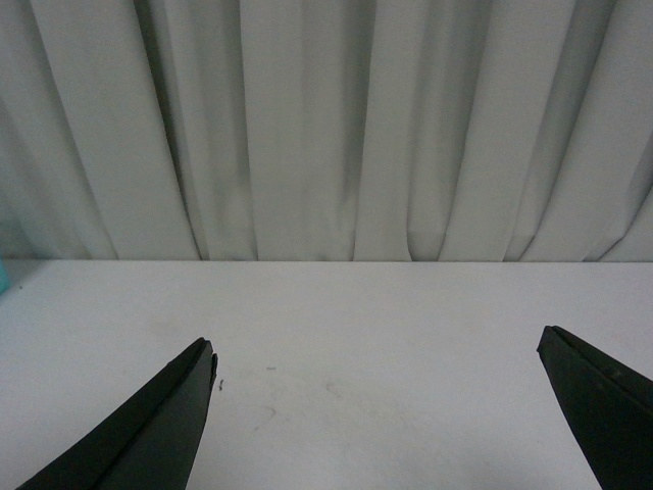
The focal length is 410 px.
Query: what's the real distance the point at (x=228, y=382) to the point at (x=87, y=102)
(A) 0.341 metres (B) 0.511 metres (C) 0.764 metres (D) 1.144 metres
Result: A
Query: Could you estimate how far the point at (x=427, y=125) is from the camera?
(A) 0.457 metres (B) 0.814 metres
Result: A
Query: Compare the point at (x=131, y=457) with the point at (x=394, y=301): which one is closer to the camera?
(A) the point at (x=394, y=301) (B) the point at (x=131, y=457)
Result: B
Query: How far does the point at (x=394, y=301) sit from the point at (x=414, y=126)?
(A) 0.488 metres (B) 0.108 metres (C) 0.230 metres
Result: C
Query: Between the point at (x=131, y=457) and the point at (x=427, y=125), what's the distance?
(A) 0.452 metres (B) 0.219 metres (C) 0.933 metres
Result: A
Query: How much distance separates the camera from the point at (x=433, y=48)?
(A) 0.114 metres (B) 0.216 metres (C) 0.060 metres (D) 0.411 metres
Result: D
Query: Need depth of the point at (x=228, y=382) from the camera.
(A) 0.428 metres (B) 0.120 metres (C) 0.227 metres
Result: A
